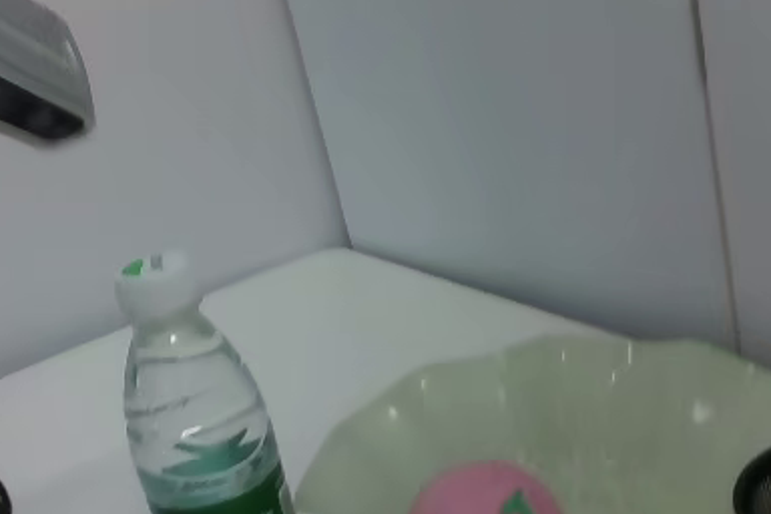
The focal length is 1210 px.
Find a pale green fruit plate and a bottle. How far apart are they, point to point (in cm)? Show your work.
Pale green fruit plate: at (641, 434), depth ≈ 58.1 cm
Bottle: at (199, 430), depth ≈ 48.4 cm
Difference in the image plane ≈ 20.3 cm
Depth difference = 58.1 − 48.4 = 9.7 cm
Distance = √(difference in the image plane² + depth difference²) = √(20.3² + 9.7²) = 22.5 cm
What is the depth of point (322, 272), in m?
0.980
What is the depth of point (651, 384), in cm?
58.3
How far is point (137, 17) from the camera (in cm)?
92.7
